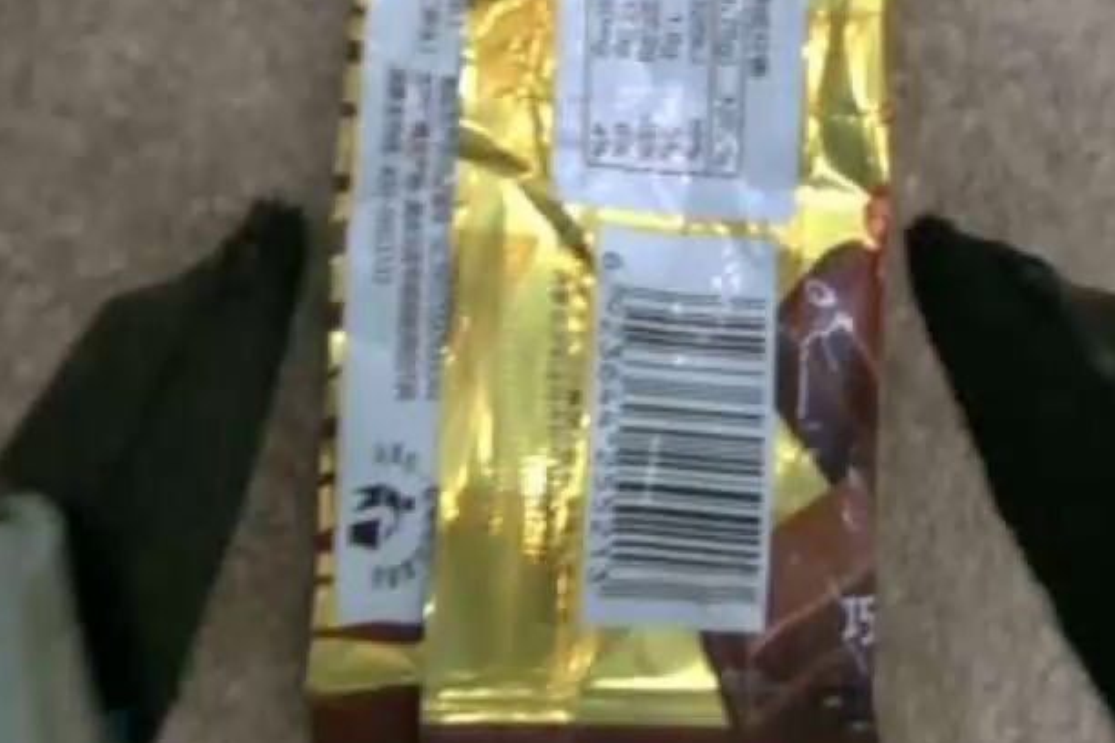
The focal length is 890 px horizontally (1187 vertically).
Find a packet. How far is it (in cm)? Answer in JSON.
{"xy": [653, 610], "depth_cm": 11.6}
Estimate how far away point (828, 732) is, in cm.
11.8
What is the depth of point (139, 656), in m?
0.079
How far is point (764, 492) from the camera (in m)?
0.118
